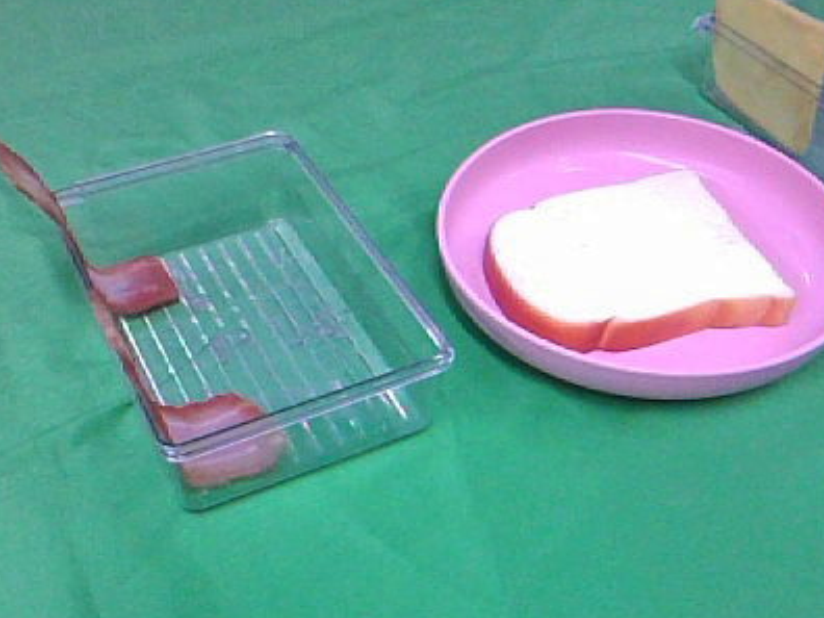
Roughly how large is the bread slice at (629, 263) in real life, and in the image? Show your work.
True size ~ 13.2 cm
Opposite edges: (490, 286), (749, 244)
Size in pixels = sqrt((749 - 490)**2 + (286 - 244)**2) = 262 px
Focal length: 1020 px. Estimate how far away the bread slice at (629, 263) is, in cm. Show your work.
Distance from the camera = focal length * true size / size in pixels = 1020 * 13.2 / 262 = 51.4 cm
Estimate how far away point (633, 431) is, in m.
0.471
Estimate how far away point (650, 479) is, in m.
0.453
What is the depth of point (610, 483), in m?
0.452
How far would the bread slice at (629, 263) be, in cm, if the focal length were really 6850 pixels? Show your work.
Distance from the camera = focal length * true size / size in pixels = 6850 * 13.2 / 262 = 345.1 cm
